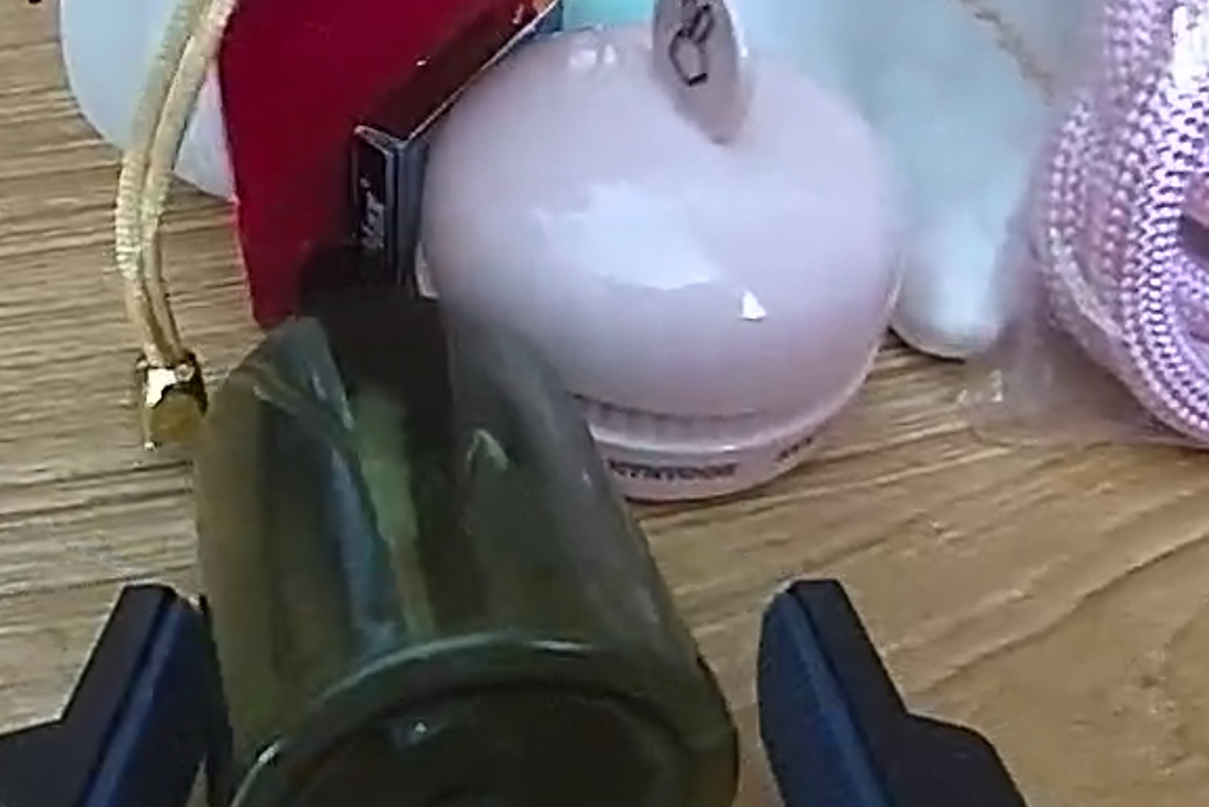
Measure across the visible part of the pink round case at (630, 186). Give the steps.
Physical size ≈ 5.8 cm
Endpoints: (505, 59), (845, 406)
Size in pixels = √((845 - 505)² + (406 - 59)²) = 486 px
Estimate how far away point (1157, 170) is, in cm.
14.1
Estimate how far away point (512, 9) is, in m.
0.143
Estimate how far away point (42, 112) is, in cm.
20.4
